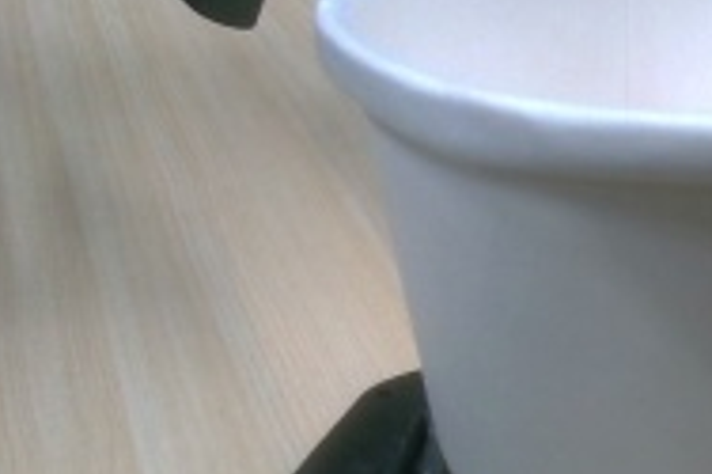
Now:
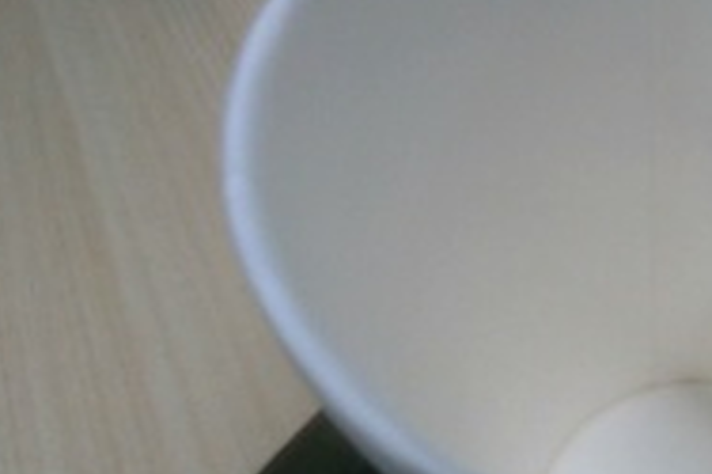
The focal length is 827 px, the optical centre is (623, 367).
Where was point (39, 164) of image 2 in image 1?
out of view
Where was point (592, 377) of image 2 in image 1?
out of view
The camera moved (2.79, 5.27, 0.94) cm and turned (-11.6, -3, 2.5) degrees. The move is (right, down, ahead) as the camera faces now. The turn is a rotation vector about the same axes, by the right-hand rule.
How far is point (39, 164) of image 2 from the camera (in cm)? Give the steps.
In image 1: out of view, so can't triangulate
Depth ≈ 18.7 cm
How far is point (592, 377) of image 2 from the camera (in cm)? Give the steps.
In image 1: out of view, so can't triangulate
Depth ≈ 12.3 cm
